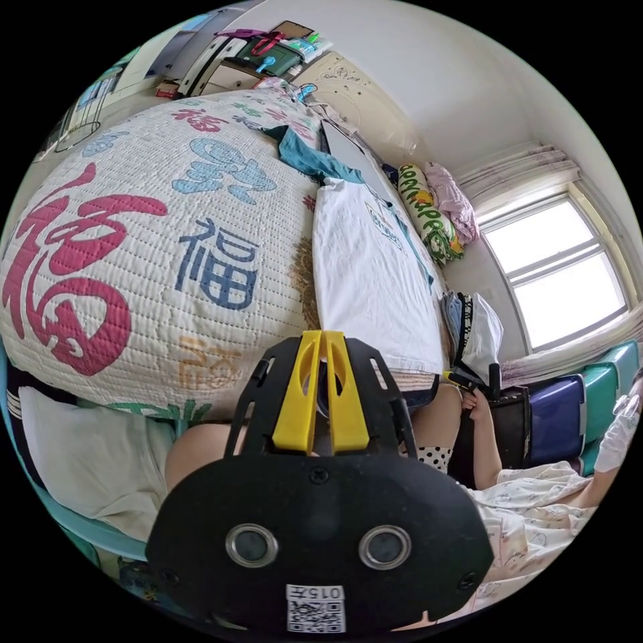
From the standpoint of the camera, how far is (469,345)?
91.9cm

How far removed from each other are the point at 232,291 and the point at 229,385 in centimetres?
13.6

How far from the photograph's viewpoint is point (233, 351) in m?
0.217

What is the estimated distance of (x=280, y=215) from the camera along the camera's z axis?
0.333 meters

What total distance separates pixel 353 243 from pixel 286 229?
0.663ft

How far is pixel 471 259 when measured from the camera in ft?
6.128

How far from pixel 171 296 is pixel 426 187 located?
8.729 ft

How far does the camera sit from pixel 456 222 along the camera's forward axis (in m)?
1.572

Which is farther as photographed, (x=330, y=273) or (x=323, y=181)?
(x=323, y=181)

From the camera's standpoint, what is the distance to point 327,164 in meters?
0.538

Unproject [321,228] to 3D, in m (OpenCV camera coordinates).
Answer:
(-0.006, -0.226, 0.391)

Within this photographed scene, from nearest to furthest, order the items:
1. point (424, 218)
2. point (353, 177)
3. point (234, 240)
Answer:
point (234, 240), point (353, 177), point (424, 218)

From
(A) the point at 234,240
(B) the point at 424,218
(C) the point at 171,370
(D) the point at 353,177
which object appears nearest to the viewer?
(C) the point at 171,370

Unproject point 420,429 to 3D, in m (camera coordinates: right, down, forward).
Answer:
(0.409, 0.433, 0.672)

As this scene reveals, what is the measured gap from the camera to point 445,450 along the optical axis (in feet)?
1.870

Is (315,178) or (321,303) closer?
(321,303)

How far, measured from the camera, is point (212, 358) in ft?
0.659

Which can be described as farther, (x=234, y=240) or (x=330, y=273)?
(x=330, y=273)

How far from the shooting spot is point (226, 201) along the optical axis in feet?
0.814

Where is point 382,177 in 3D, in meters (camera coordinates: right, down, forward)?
(0.582, -1.515, 1.491)

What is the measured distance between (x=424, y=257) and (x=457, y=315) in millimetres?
620

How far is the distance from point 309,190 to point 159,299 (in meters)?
0.472

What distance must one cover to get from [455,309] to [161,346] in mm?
1398
